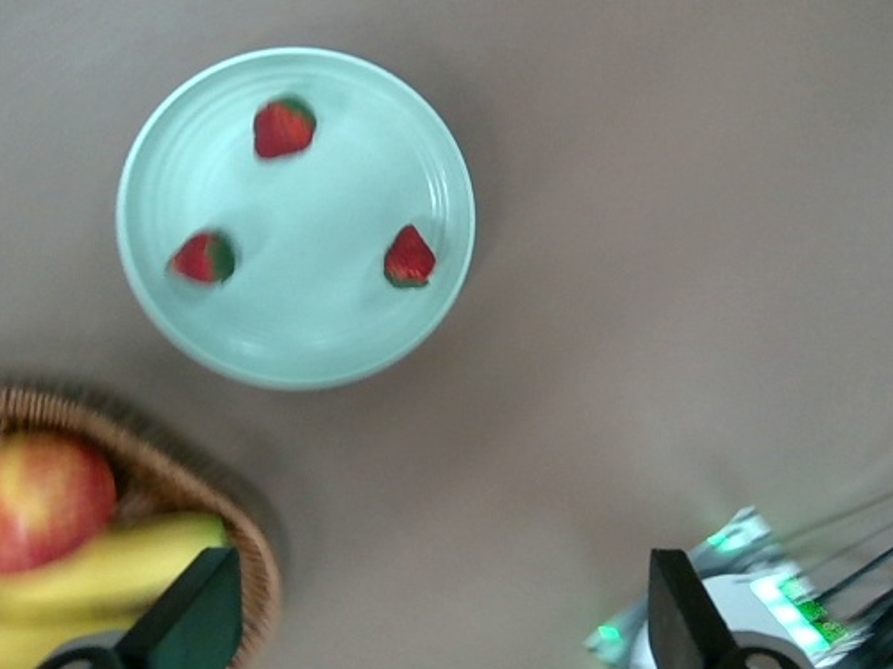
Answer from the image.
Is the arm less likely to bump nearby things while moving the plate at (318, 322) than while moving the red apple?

No.

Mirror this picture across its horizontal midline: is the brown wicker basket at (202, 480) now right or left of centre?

Left.

